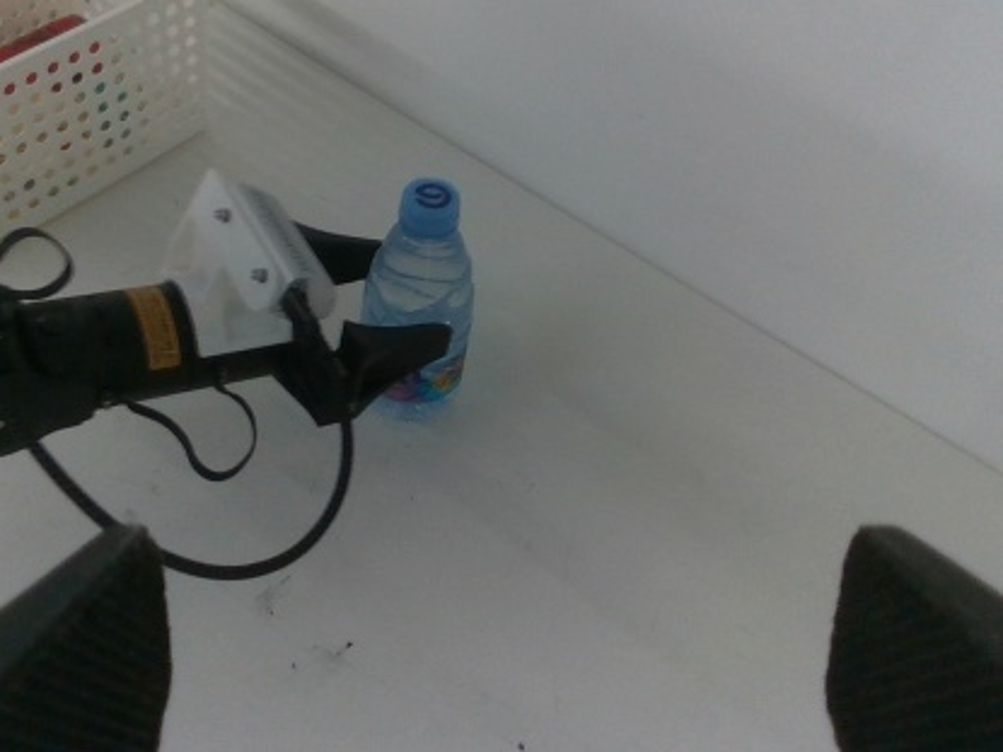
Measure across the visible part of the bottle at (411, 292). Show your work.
Actual span: about 6.1 cm
Edges: (363, 288), (474, 298)
Span in the image = sqrt((474 - 363)^2 + (298 - 288)^2) = 111 px
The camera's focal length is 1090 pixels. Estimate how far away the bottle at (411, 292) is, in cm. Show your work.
Distance from the camera = focal length * actual span / span in the image = 1090 * 6.1 / 111 = 59.9 cm
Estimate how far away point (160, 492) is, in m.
0.632
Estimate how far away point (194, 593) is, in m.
0.594
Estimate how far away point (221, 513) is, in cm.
62.7
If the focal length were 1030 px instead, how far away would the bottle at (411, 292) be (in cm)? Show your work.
Distance from the camera = focal length * actual span / span in the image = 1030 * 6.1 / 111 = 56.6 cm
